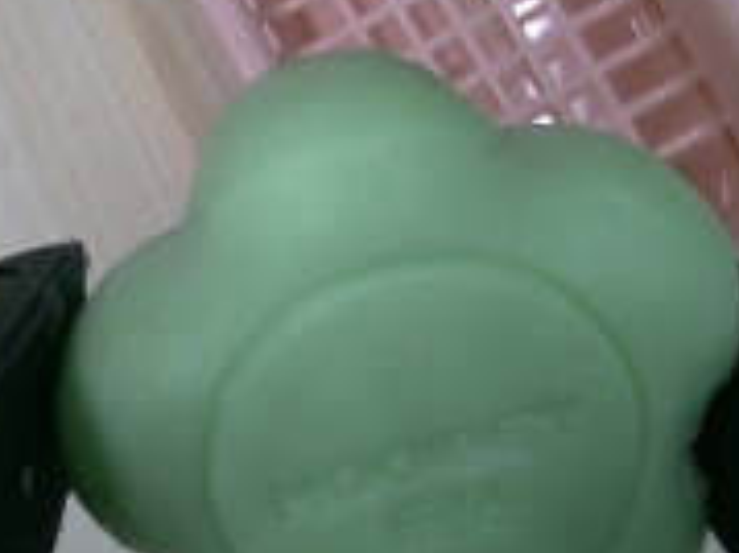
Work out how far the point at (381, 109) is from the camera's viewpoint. approximately 6.9 cm
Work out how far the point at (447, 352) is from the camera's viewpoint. approximately 7.0 cm
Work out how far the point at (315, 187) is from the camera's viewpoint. approximately 6.7 cm
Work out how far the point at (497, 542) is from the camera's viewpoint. approximately 7.6 cm
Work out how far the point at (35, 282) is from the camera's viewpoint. approximately 8.3 cm
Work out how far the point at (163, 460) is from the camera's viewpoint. approximately 7.2 cm
